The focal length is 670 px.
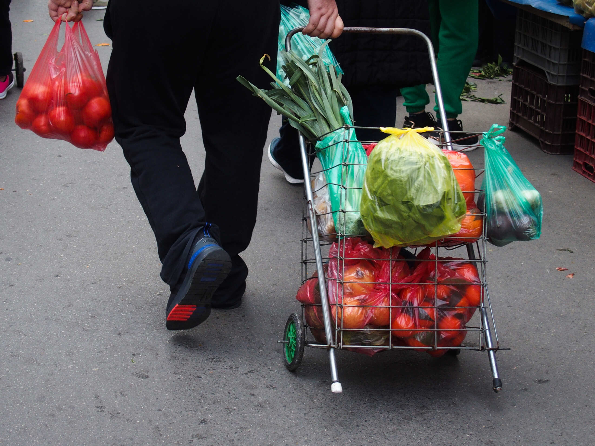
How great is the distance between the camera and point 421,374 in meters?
2.55

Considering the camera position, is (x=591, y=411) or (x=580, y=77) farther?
(x=580, y=77)

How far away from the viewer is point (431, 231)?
6.85 feet

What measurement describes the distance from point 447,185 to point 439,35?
3206 millimetres

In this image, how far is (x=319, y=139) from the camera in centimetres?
251

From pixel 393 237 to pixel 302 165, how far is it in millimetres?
515

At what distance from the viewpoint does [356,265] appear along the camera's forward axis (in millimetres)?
2346

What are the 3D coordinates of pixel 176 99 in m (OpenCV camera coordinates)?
(-0.45, -0.46, 2.47)

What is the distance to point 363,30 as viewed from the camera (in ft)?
9.04

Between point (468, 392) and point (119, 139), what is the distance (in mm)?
1609

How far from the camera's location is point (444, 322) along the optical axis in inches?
90.8

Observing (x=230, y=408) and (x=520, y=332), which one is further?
(x=520, y=332)

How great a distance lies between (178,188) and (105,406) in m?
0.80

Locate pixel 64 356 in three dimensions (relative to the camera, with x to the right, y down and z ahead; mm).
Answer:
(-910, 521, 2604)

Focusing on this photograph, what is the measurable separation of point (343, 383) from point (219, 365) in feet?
1.61

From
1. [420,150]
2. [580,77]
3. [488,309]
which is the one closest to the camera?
[420,150]

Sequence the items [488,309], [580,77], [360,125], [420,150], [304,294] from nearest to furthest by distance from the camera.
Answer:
[420,150], [304,294], [488,309], [360,125], [580,77]

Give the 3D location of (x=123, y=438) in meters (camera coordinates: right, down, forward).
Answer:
(-0.57, 0.70, 2.18)

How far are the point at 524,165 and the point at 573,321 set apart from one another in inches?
83.9

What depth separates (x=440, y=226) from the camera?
208cm

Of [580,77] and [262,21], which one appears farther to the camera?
[580,77]

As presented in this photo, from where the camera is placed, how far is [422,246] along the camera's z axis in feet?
7.52

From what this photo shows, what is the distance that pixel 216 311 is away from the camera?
299 cm
